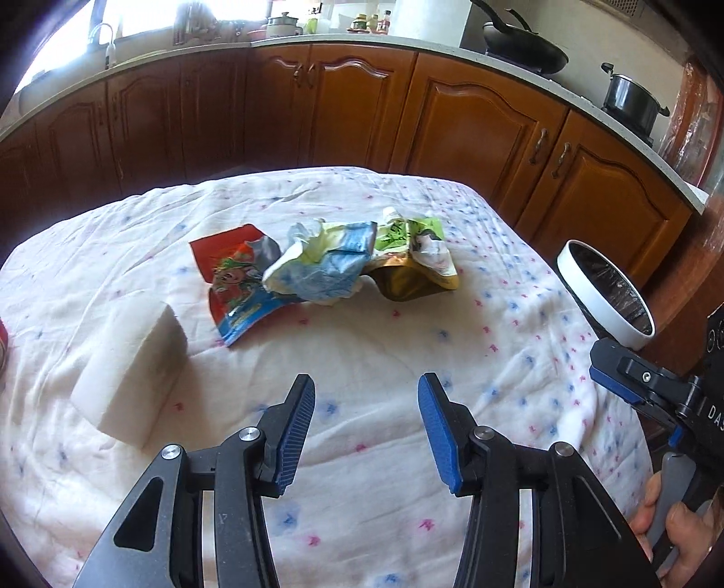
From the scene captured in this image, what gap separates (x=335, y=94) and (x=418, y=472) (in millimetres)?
1034

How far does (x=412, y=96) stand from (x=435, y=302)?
721 mm

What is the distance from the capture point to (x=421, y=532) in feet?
0.413

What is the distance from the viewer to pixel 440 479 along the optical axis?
0.490 ft

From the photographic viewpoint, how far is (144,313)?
0.423 feet

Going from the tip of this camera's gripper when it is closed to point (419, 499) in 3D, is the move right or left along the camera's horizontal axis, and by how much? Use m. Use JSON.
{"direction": "right", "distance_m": 0.032}

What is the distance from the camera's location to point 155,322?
129mm

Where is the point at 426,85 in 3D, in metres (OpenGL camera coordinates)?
(0.168, 0.608, -0.610)

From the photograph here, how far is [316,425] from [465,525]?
11.4 cm

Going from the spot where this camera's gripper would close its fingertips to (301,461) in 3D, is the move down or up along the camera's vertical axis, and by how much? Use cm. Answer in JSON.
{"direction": "down", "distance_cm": 5.5}

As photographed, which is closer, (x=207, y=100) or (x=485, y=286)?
(x=485, y=286)

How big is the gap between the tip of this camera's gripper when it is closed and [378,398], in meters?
0.057

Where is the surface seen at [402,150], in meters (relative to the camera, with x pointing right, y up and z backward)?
(0.112, 0.471, -0.778)

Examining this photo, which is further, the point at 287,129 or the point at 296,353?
the point at 287,129

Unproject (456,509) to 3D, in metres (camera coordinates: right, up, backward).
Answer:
(0.055, -0.124, -0.136)

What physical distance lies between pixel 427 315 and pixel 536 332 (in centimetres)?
11.6

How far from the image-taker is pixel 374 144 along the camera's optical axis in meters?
0.814

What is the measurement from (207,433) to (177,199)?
30.0cm

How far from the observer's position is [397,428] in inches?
6.68

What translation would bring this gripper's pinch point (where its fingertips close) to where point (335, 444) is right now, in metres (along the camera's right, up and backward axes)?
(-0.018, -0.047, -0.026)

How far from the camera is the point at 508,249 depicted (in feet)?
1.075

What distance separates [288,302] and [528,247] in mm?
324

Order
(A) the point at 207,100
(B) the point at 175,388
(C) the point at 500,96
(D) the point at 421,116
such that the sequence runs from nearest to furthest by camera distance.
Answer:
(B) the point at 175,388 → (C) the point at 500,96 → (D) the point at 421,116 → (A) the point at 207,100

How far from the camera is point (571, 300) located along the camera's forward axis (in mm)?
289

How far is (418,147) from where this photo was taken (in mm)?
744

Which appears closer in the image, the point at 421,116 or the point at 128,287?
the point at 128,287

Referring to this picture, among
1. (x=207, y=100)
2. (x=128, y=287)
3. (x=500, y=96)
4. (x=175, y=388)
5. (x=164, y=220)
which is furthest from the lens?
(x=207, y=100)
